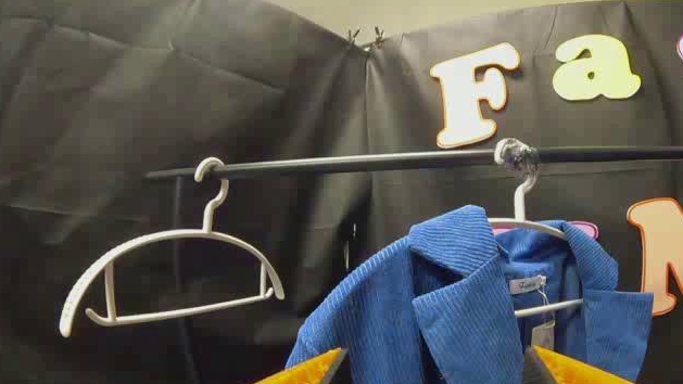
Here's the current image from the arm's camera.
[INFO] farther-by point (620, 130) vs point (397, 267): 35.6 cm.
[INFO] the rail located at (458, 160) depth (from camera): 30.3 cm.
[INFO] sensor-to-point (456, 79) distance: 89.6 cm.
